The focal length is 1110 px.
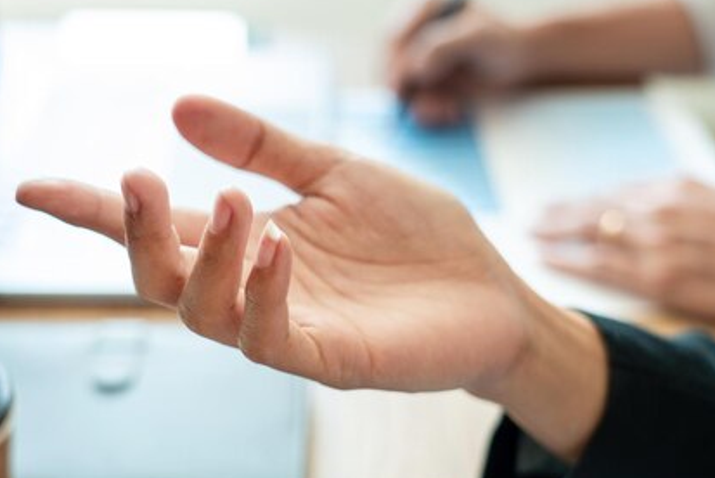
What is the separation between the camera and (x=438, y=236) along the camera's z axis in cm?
47

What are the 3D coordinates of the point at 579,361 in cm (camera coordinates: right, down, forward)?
(10, 6, 51)

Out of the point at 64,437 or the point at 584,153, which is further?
the point at 584,153

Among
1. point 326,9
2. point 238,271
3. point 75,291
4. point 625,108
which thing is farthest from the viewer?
point 326,9

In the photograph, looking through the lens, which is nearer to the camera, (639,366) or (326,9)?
(639,366)

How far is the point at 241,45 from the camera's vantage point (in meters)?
1.04

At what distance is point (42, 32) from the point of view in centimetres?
103

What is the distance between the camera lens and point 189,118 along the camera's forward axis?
1.45 feet

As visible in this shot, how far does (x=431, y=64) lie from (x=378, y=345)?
24.3 inches

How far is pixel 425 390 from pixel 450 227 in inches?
2.9

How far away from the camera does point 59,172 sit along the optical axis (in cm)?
78

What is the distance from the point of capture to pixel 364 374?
1.31ft

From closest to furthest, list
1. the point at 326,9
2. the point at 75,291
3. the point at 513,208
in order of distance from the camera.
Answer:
the point at 75,291
the point at 513,208
the point at 326,9

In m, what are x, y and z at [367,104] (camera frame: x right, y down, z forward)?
(0.01, -0.12, 1.01)

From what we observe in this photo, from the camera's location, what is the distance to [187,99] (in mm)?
439

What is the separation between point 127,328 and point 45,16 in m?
0.97

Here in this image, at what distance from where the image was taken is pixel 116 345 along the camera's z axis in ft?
2.13

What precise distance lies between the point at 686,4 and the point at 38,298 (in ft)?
2.17

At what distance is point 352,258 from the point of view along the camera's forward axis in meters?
0.46

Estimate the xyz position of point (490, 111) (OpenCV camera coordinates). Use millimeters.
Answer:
(120, -115, 1010)

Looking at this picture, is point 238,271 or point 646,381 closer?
point 238,271

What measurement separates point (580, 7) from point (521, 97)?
0.11m

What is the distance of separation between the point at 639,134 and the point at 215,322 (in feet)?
2.26
